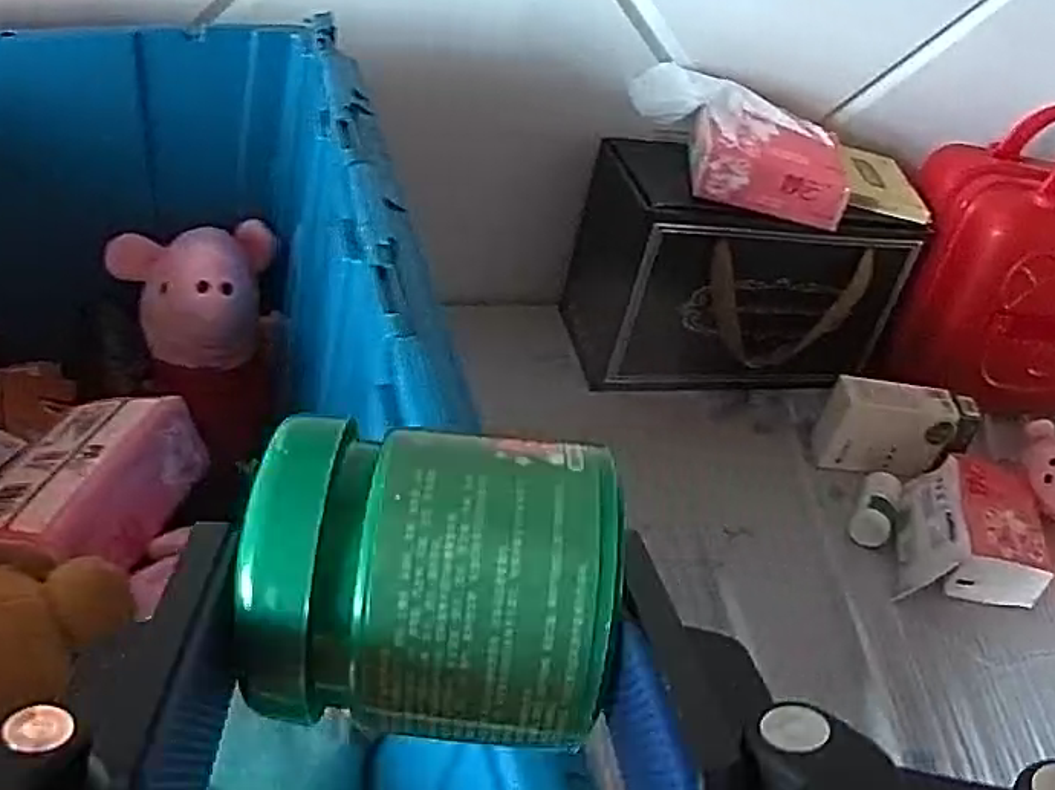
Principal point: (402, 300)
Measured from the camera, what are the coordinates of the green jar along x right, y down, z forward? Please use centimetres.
(0.3, 2.9, 9.8)

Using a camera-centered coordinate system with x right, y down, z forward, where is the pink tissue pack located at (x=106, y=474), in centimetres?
(-13.7, 7.4, 41.2)

